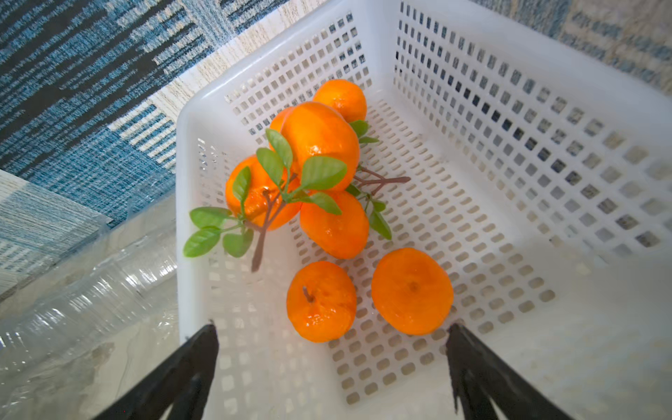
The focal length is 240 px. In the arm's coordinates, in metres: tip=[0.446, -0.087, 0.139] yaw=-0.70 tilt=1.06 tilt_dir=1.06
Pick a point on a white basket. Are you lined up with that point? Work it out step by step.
White basket: at (528, 139)
Where the gripper would land, going straight down: (379, 355)
Error right in the image ≈ 0.123 m
Error up in the image ≈ 0.116 m
Image right, in the arm's axes = (cos(yaw), sin(yaw)) = (cos(-0.70), sin(-0.70)) = (0.765, -0.644)
Image up, in the arm's axes = (-sin(yaw), cos(yaw)) = (0.644, 0.765)
Move = error right * image right + error up * image up = 0.123 * (0.765, -0.644) + 0.116 * (0.644, 0.765) = (0.169, 0.010) m
New position = tip + move = (0.446, -0.087) + (0.169, 0.010) = (0.615, -0.077) m
Length of the move = sqrt(0.169^2 + 0.010^2) = 0.169 m
Lined up (within 0.02 m)? 0.169 >= 0.02, so no
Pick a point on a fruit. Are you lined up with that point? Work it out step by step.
Fruit: at (411, 287)
Where the gripper would land, going straight down: (379, 355)
Error right in the image ≈ 0.033 m
Error up in the image ≈ 0.036 m
Image right, in the arm's axes = (cos(yaw), sin(yaw)) = (cos(-0.70), sin(-0.70)) = (0.765, -0.644)
Image up, in the arm's axes = (-sin(yaw), cos(yaw)) = (0.644, 0.765)
Move = error right * image right + error up * image up = 0.033 * (0.765, -0.644) + 0.036 * (0.644, 0.765) = (0.048, 0.006) m
New position = tip + move = (0.446, -0.087) + (0.048, 0.006) = (0.494, -0.081) m
Length of the move = sqrt(0.048^2 + 0.006^2) = 0.048 m
Lined up (within 0.02 m)? 0.048 >= 0.02, so no
